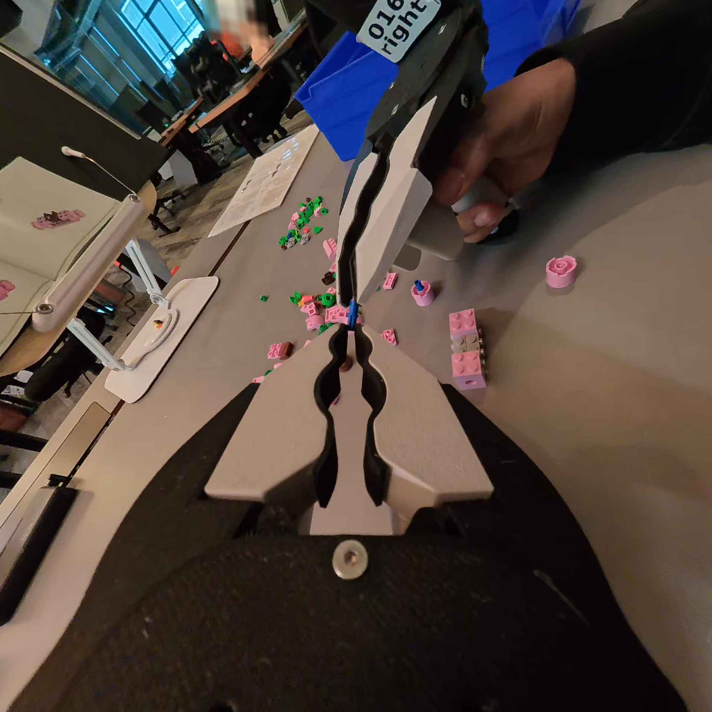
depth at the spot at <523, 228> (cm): 23.2
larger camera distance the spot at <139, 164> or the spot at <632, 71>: spot at <139, 164>
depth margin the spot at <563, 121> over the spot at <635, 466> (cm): 4.5
